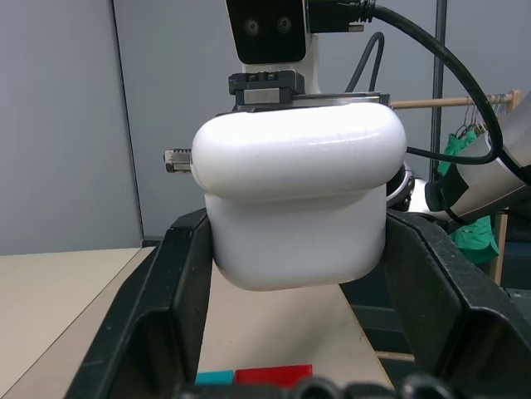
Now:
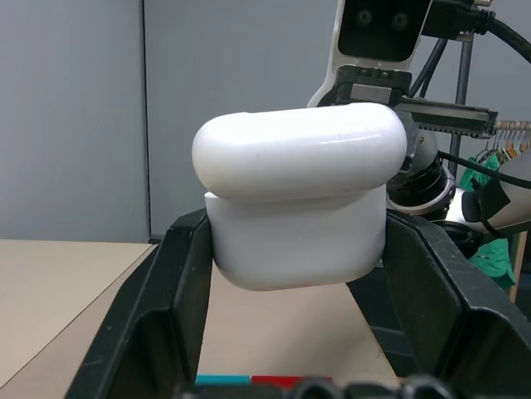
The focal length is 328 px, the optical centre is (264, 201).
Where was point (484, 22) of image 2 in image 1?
moved
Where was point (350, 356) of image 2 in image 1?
[333, 341]
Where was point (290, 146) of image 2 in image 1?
moved
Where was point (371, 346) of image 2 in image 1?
[353, 330]
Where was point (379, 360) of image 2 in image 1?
[360, 342]
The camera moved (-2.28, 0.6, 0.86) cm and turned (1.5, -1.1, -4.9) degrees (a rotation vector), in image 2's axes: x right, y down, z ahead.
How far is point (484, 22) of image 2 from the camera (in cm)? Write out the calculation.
Same point in image 1: it moved, so can't triangulate
Depth ≈ 16.3 cm
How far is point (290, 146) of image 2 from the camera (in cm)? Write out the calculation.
Same point in image 1: it moved, so can't triangulate
Depth ≈ 7.4 cm
